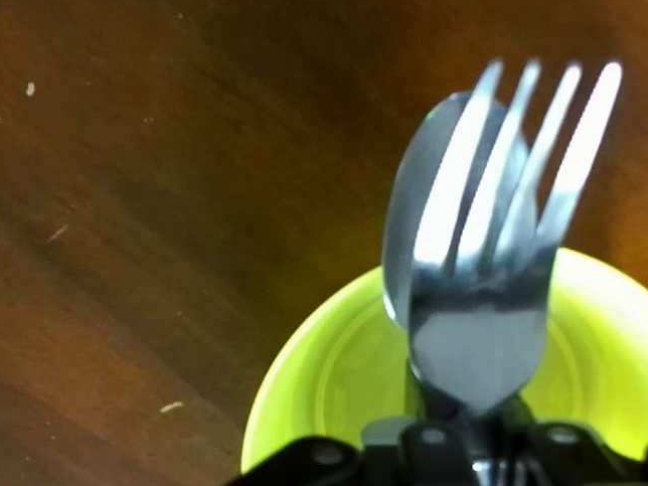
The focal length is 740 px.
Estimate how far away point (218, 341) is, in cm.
22.1
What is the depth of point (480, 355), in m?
0.15
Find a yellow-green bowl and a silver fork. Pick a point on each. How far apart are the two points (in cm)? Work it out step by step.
Yellow-green bowl: pixel (624, 377), depth ≈ 20.4 cm
Silver fork: pixel (485, 247), depth ≈ 15.8 cm
Offset in the image plane ≈ 5.8 cm
Depth offset = 20.4 − 15.8 = 4.6 cm
Distance = √(offset in the image plane² + depth offset²) = √(5.8² + 4.6²) = 7.4 cm
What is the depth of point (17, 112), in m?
0.20
